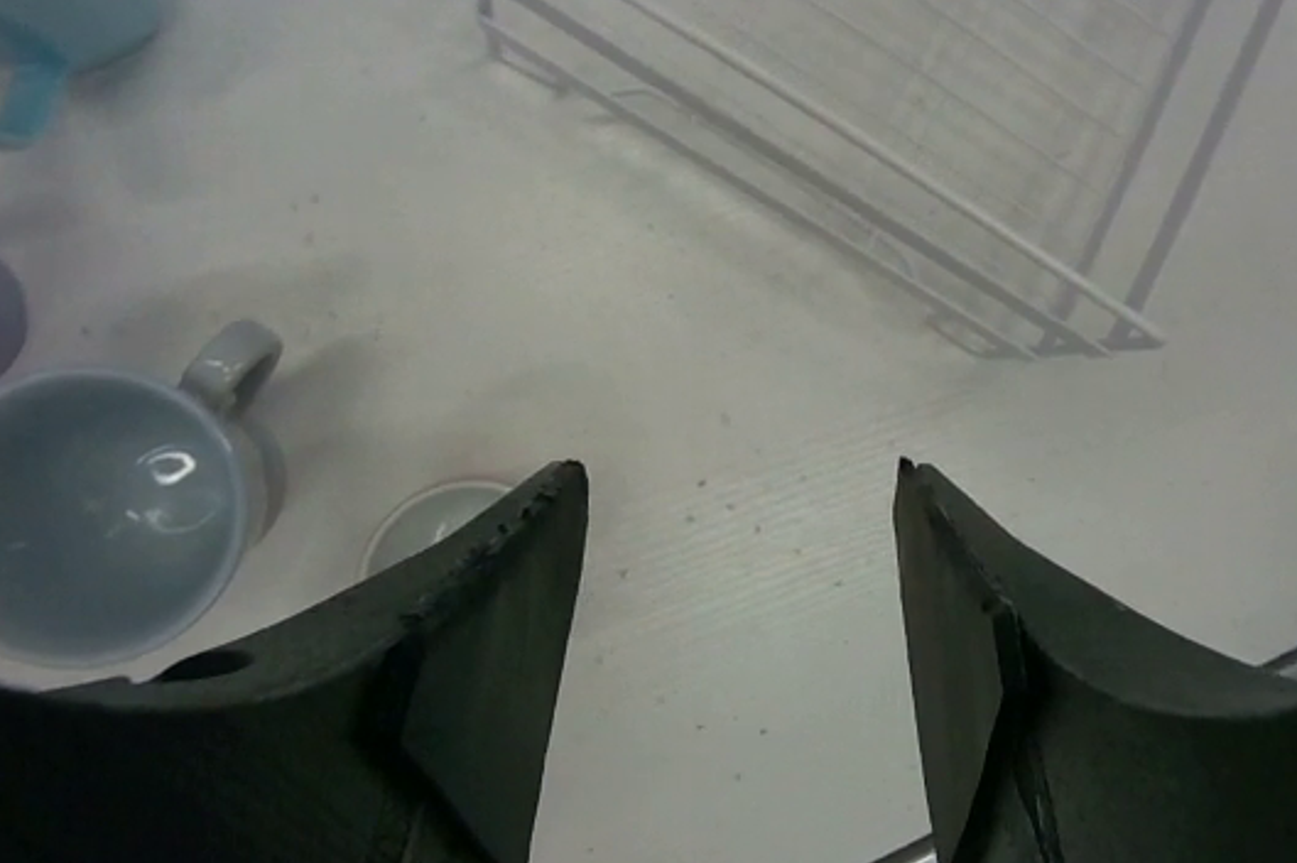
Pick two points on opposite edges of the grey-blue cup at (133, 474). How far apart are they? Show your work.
Actual size ~ 8.1 cm
Opposite edges: (133, 373), (133, 655)
Size in pixels = 655 - 373 = 282 px
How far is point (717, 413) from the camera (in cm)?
41.3
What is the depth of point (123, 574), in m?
0.305
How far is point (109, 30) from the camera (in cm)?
32.4
